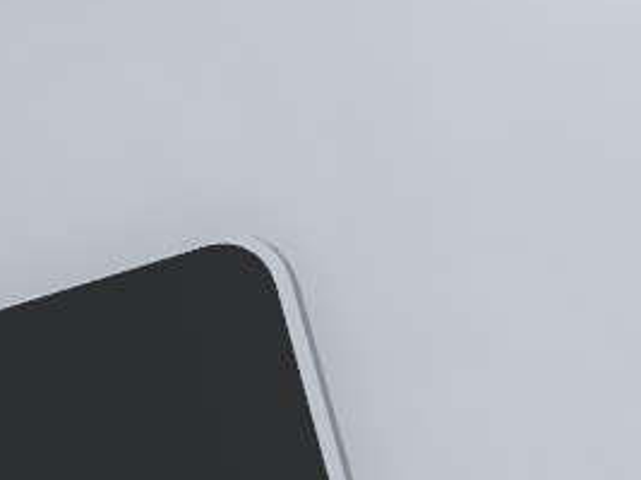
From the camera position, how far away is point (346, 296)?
206 millimetres

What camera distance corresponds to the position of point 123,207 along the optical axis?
0.214 meters

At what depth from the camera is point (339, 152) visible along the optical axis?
0.208 meters

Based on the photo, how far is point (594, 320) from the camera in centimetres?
19.8
